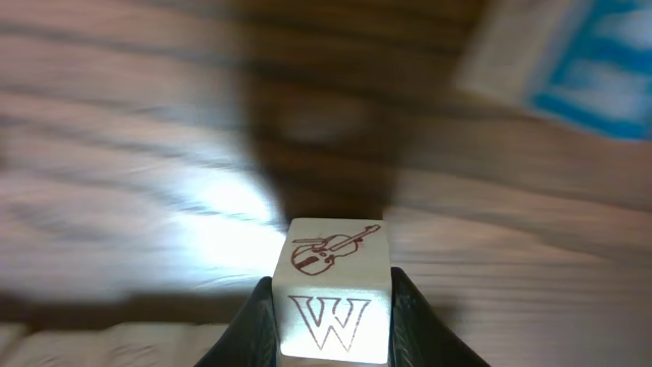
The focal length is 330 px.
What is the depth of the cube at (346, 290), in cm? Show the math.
Actual size ≈ 3.1 cm
Endpoints: (272, 288), (390, 292)
Size in pixels = sqrt((390 - 272)^2 + (292 - 288)^2) = 118 px
Distance = focal length * actual size / size in pixels = 330 * 3.1 / 118 = 8.7 cm
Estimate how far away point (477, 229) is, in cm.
11.7
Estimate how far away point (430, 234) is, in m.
0.12
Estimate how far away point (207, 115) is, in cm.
9.5
